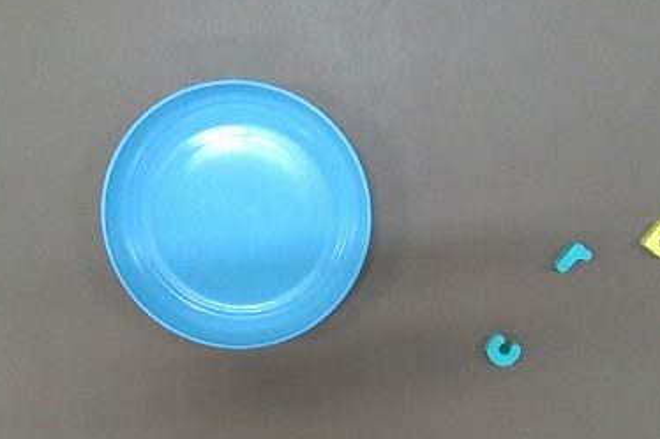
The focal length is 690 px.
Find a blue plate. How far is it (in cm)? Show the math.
Position in the image: (237, 203)
Opposite edges: (140, 118), (331, 309)
Span in pixels = sqrt((331 - 140)**2 + (309 - 118)**2) = 270 px
True span ~ 19.6 cm
Depth = focal length * true span / span in pixels = 690 * 19.6 / 270 = 50.1 cm
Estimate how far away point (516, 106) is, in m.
0.498
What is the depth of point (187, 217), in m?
0.516
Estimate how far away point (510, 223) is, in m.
0.511
